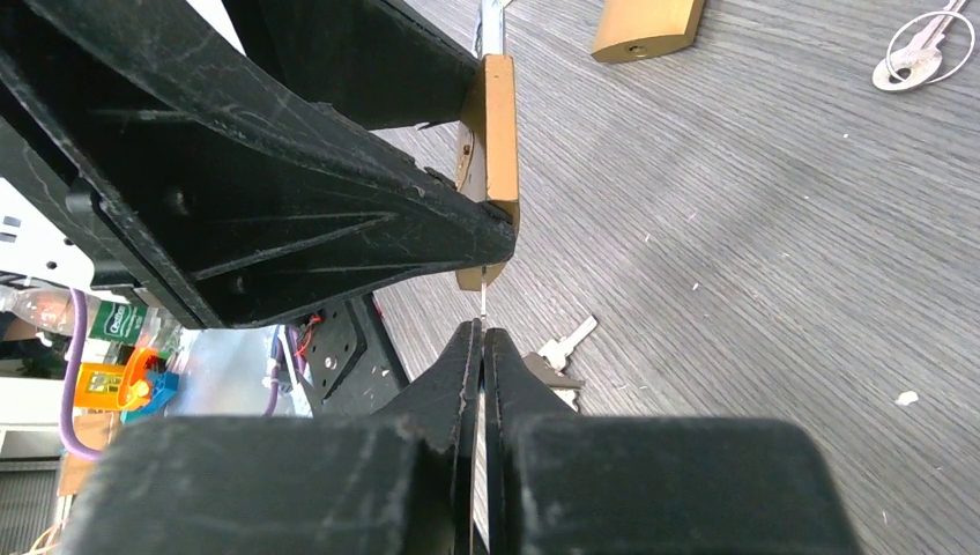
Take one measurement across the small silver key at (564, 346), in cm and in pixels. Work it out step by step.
Physical span: about 3.4 cm
Edge pixels: (548, 363), (593, 317)
Apparent span = sqrt((593 - 548)^2 + (363 - 317)^2) = 64 px
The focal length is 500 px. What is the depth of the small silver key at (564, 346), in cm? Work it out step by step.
Distance from the camera = focal length * physical span / apparent span = 500 * 3.4 / 64 = 26.6 cm
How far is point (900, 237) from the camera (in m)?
0.17
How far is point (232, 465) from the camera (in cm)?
3.2
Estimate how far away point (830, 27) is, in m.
0.20
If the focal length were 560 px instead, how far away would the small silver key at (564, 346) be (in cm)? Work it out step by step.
Distance from the camera = focal length * physical span / apparent span = 560 * 3.4 / 64 = 29.8 cm
